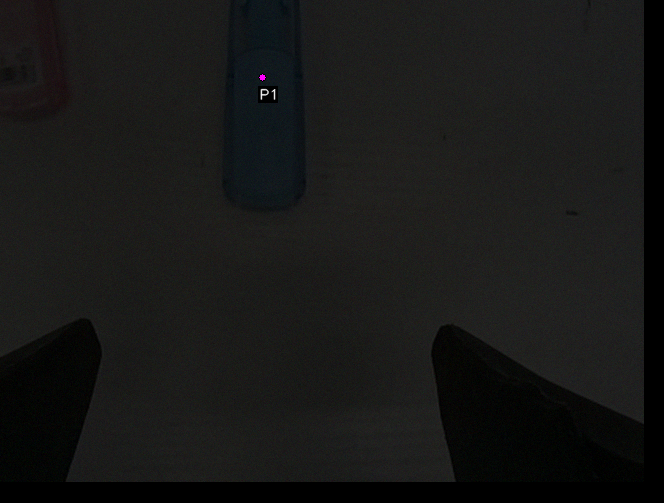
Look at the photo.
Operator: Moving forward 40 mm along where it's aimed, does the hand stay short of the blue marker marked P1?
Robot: yes
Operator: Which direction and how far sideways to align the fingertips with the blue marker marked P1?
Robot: left by 3 mm
